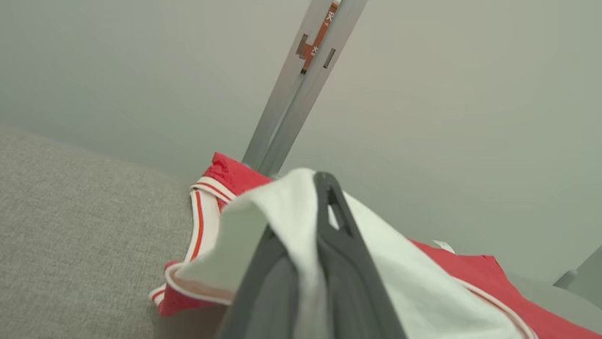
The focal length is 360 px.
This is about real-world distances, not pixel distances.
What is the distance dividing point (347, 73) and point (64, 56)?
0.451m

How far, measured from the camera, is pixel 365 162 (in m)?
0.718

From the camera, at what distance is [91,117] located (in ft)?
1.927

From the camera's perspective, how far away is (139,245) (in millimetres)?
251

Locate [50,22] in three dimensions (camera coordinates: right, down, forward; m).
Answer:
(-0.367, -0.215, 0.507)

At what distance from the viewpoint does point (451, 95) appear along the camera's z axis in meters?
0.666

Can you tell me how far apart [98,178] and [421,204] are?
66.8 cm

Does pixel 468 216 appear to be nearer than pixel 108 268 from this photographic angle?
No

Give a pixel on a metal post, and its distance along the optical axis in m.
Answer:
[329,37], 0.582 m

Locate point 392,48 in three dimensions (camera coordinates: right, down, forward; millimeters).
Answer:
(155, -205, 605)

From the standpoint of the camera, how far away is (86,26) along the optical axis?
518mm

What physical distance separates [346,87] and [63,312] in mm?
536

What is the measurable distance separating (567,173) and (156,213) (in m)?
0.907

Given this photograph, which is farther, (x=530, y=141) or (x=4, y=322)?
(x=530, y=141)

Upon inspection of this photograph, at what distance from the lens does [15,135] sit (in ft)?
1.011

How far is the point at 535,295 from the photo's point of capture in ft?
1.618

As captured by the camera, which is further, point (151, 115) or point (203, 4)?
point (151, 115)

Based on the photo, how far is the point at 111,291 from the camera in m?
0.213
